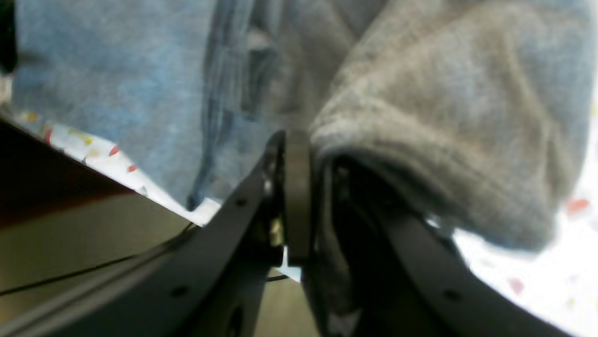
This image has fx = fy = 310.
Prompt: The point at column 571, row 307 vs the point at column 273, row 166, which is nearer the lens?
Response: The point at column 273, row 166

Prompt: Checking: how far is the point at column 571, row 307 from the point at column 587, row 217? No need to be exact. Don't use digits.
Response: Six centimetres

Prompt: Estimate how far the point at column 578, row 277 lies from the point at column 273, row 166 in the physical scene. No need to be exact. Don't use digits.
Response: Twenty centimetres

